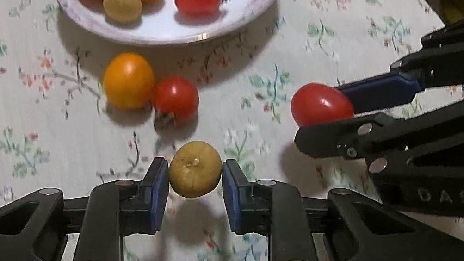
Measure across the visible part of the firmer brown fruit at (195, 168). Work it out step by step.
Actual size ≈ 2.6 cm
Endpoints: (191, 198), (199, 140)
Size in pixels = √((199 - 191)² + (198 - 140)²) = 59 px
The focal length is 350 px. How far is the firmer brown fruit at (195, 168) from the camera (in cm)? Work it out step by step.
Depth = focal length × actual size / size in pixels = 350 × 2.6 / 59 = 15.4 cm
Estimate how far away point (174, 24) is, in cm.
24.9
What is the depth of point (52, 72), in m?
0.233
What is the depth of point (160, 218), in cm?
11.5
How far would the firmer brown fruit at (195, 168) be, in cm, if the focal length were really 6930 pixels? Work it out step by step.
Depth = focal length × actual size / size in pixels = 6930 × 2.6 / 59 = 305.4 cm
